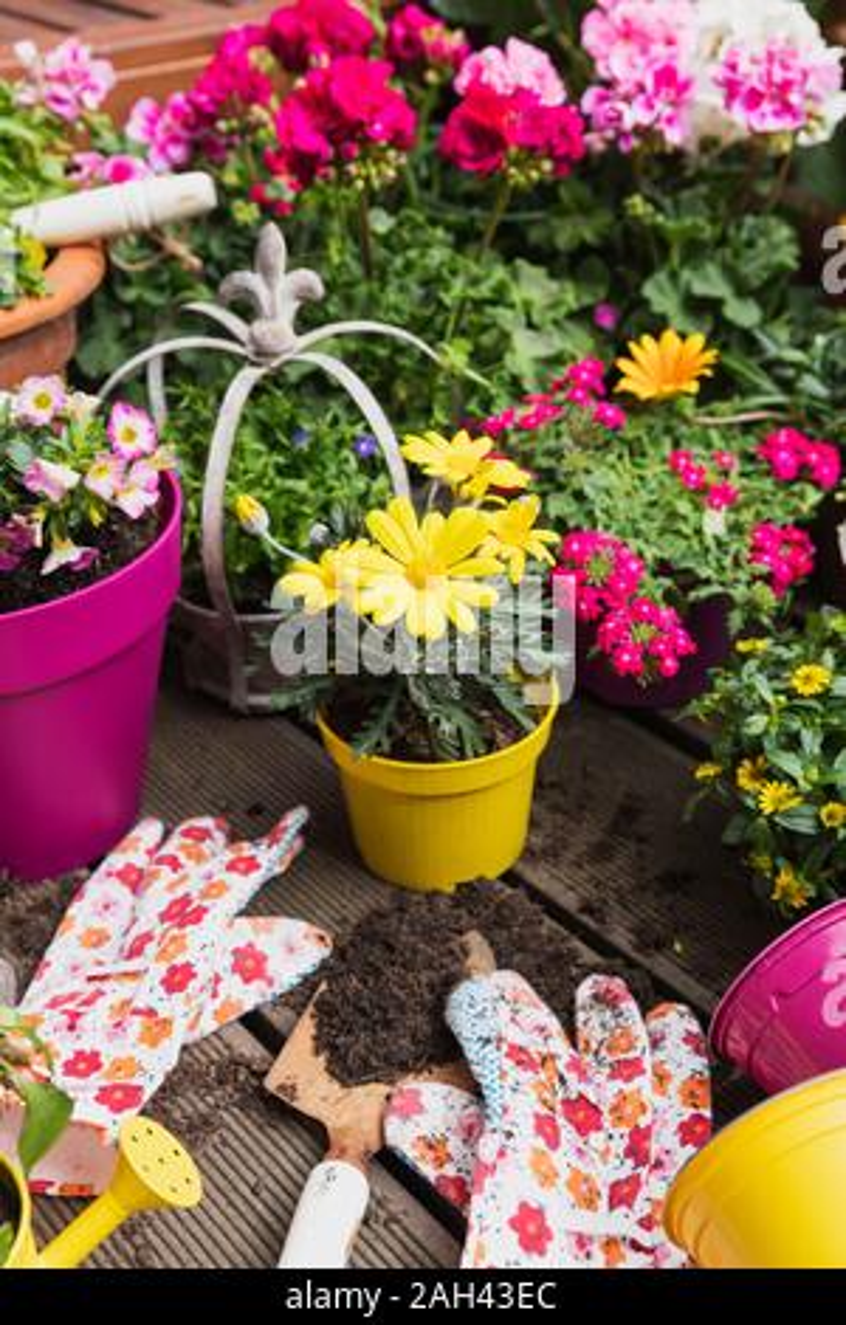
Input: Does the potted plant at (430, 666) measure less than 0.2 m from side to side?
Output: yep
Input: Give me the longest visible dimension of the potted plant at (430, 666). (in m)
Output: 0.25 m
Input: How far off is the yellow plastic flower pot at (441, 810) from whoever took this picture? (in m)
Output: 1.25 m
